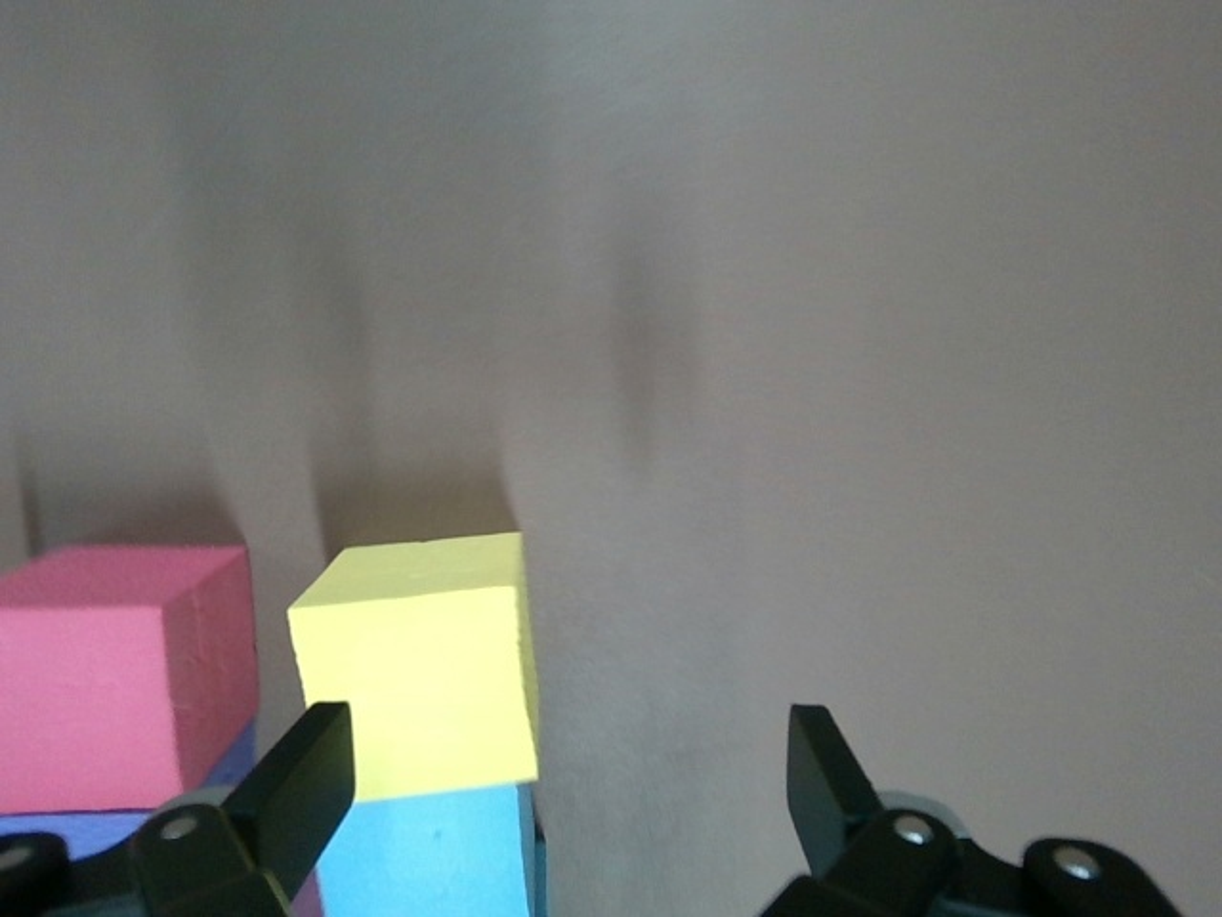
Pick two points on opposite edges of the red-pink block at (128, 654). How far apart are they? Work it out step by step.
Physical size ≈ 8.2 cm
Edges: (128, 547), (128, 809)
Size in pixels = 809 − 547 = 262 px
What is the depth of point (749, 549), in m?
0.273
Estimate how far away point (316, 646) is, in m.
0.186
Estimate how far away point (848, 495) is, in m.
0.274
